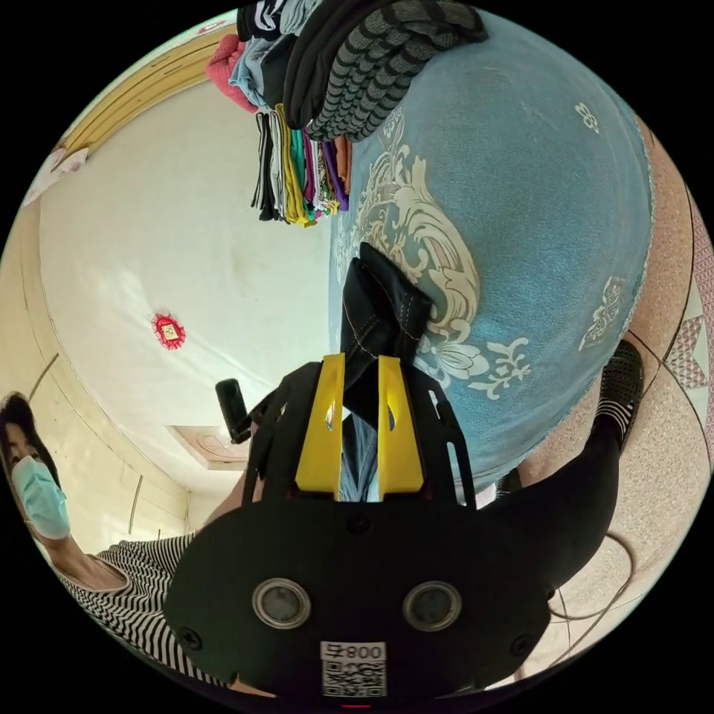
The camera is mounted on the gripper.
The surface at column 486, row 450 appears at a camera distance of 22.6 cm.
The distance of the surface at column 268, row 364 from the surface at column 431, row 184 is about 142.0 cm.
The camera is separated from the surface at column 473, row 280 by 11.9 cm.
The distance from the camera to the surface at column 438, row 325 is 15.0 cm.
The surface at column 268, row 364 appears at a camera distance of 135.8 cm.
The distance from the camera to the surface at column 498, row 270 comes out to 10.7 cm.
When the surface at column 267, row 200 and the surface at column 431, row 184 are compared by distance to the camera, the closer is the surface at column 431, row 184.
